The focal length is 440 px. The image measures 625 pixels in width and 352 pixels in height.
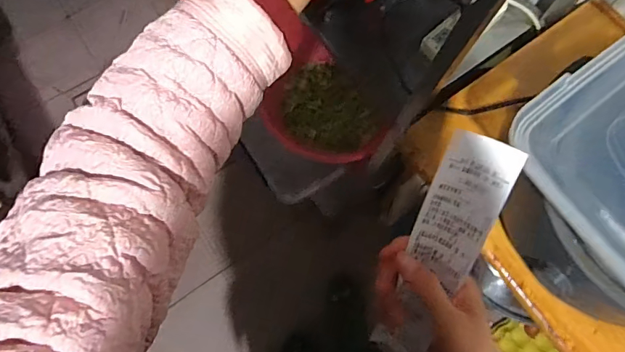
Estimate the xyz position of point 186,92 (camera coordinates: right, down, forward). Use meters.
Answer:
(-0.091, -0.062, 0.318)

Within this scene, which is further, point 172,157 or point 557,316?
point 557,316

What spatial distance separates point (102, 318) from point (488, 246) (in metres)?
0.531

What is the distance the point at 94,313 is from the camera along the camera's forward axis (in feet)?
0.773

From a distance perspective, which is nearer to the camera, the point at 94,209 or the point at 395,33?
the point at 94,209

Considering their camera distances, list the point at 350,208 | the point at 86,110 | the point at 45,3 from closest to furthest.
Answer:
1. the point at 86,110
2. the point at 350,208
3. the point at 45,3

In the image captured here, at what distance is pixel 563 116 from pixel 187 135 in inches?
13.89

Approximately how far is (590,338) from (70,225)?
2.081ft

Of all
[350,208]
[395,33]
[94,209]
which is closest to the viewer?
[94,209]

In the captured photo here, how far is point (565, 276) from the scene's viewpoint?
0.484m

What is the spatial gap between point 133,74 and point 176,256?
12.7cm

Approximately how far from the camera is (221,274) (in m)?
1.566

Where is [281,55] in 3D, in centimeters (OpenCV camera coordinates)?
(-2.5, -9.9, 35.2)

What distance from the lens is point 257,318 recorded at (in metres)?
1.426

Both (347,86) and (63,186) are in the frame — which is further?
(347,86)

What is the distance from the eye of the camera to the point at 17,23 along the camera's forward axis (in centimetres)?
175.0

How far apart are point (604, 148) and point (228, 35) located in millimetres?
351

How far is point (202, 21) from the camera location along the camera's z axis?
0.320 m

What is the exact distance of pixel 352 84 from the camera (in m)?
0.991

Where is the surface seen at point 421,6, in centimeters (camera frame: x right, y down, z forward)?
(22.7, -35.4, 87.7)

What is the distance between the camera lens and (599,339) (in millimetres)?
588

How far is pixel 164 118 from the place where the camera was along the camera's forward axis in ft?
1.009

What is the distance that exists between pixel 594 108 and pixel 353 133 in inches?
24.22
